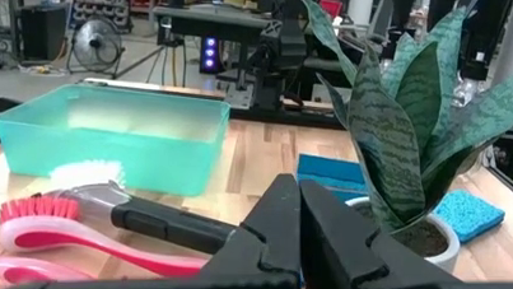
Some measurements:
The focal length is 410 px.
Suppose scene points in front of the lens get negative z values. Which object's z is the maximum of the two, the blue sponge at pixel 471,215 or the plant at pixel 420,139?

The plant

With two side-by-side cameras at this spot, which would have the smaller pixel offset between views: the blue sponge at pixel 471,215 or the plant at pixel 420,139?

The blue sponge

